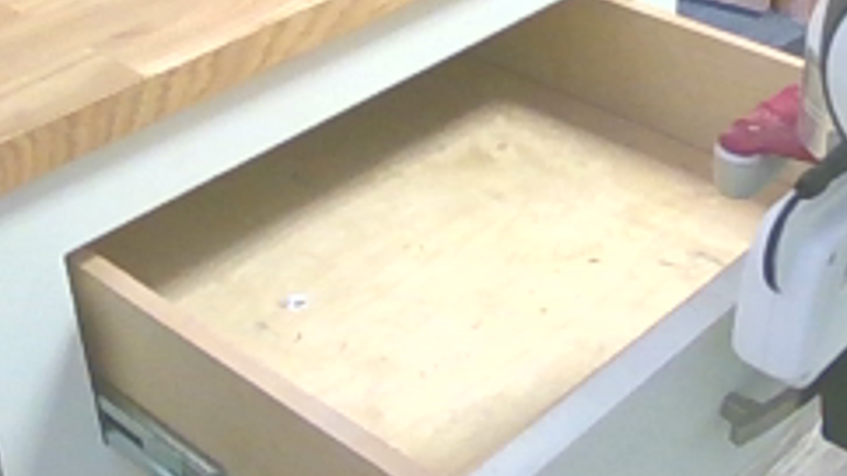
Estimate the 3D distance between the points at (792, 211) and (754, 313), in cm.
4.8
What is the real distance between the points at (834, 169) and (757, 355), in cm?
8.5
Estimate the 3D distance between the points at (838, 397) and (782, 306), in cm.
13.3
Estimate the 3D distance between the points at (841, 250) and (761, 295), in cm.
3.8
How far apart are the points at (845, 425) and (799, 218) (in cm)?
16.8
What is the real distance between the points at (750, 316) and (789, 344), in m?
0.02
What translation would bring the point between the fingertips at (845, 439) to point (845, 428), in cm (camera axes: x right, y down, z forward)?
-0.3, -0.9, -1.4
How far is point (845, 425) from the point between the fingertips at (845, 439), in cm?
1.9
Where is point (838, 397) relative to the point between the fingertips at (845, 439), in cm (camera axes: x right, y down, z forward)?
-0.9, -2.6, -2.3
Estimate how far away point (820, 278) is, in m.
0.56
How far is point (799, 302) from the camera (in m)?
0.56
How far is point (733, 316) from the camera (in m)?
0.58
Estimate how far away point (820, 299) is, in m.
0.57
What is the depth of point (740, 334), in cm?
58.1
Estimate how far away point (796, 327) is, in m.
0.56
